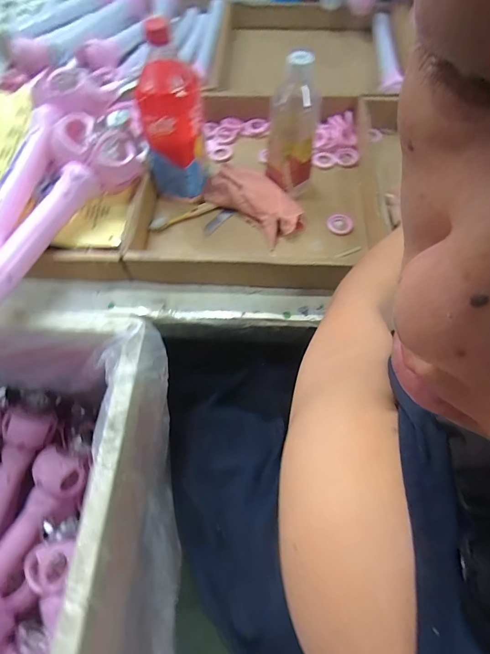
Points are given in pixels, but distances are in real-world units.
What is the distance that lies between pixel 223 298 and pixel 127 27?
2.196 ft

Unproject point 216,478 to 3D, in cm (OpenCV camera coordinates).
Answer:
(-3.8, 19.7, 47.0)

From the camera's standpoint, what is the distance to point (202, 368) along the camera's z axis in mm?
567

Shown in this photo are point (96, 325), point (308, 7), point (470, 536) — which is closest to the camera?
point (470, 536)

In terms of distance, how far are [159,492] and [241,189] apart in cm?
46.2

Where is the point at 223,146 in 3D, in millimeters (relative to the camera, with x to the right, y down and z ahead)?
(-38, -325, 652)

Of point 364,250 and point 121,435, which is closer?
point 121,435

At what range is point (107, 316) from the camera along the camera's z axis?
1.524ft

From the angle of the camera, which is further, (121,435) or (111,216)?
(111,216)

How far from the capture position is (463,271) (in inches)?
2.55

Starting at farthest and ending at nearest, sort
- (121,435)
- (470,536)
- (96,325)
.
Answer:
(96,325) > (121,435) > (470,536)

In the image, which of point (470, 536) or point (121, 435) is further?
point (121, 435)

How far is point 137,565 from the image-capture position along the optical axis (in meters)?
0.464

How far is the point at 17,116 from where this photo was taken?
1.850ft

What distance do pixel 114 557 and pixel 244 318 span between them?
33.9 centimetres

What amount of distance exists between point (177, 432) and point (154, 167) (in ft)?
1.280

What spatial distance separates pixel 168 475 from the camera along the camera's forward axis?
1.729 ft

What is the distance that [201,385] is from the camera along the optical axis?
557 mm

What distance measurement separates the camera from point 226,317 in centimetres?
48.8

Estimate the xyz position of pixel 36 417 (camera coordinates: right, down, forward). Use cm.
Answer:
(-37.4, 16.1, 64.6)

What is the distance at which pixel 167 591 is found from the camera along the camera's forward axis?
491 mm

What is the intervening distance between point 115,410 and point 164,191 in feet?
1.157

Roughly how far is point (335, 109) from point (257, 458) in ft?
1.929
